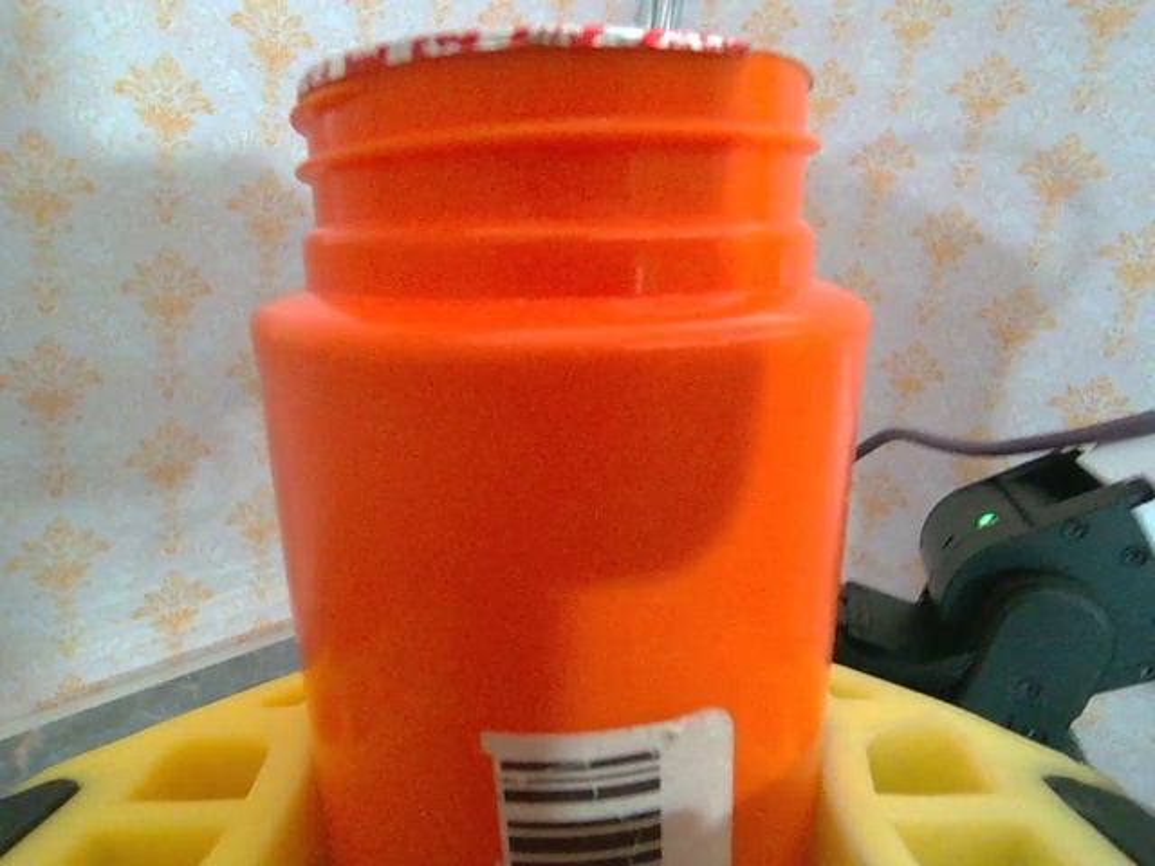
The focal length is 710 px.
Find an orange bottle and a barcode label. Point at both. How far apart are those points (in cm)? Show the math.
Orange bottle: at (563, 365), depth ≈ 4.5 cm
Barcode label: at (632, 794), depth ≈ 5.5 cm
Difference in the image plane ≈ 3.3 cm
Depth difference = 5.5 − 4.5 = 1.0 cm
Straight-line distance = √(difference in the image plane² + depth difference²) = √(3.3² + 1.0²) = 3.4 cm
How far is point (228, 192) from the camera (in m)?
0.506
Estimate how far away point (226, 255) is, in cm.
51.7
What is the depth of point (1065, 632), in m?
0.208
